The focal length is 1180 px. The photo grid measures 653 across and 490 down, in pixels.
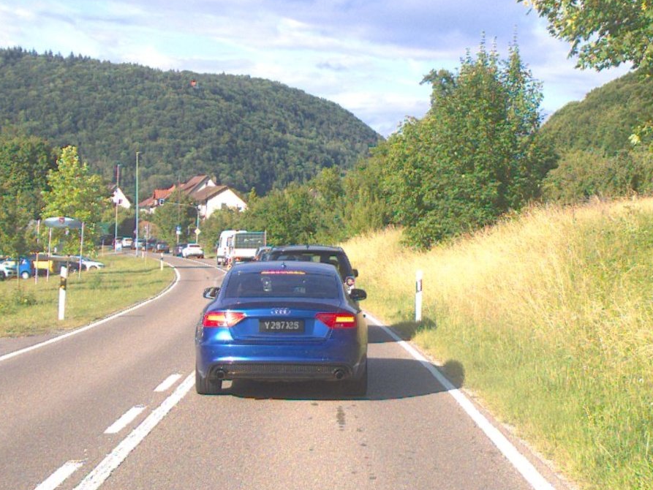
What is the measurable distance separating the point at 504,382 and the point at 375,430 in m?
3.17

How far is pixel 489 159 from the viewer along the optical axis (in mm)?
44494

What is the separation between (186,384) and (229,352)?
7.13 feet

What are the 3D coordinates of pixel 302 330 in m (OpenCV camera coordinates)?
(-0.23, 0.81, 11.73)

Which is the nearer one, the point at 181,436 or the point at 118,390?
the point at 181,436

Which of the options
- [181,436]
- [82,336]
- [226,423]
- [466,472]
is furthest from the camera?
[82,336]

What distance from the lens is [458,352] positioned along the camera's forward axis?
55.2 feet

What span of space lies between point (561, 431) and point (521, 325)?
1087 centimetres

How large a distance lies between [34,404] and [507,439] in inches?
185

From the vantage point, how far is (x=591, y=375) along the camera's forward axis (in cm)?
1305

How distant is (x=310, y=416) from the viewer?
436 inches

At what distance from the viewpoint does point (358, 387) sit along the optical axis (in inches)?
480

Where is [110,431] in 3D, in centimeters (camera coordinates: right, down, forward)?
(-180, 149, 994)

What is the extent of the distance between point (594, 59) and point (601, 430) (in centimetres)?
759

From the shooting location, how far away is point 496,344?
57.3 ft

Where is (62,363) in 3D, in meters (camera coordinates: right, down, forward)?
(-3.51, 1.51, 15.92)

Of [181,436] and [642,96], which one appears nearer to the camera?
[181,436]

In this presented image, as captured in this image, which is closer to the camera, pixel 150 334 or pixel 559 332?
pixel 559 332

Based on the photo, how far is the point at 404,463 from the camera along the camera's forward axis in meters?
8.52

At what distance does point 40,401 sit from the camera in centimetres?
1195

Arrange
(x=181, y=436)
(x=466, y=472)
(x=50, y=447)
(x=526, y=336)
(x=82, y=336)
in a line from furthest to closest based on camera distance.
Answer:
(x=82, y=336) → (x=526, y=336) → (x=181, y=436) → (x=50, y=447) → (x=466, y=472)

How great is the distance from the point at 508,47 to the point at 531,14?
31812 mm

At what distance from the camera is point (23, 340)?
19.9 meters
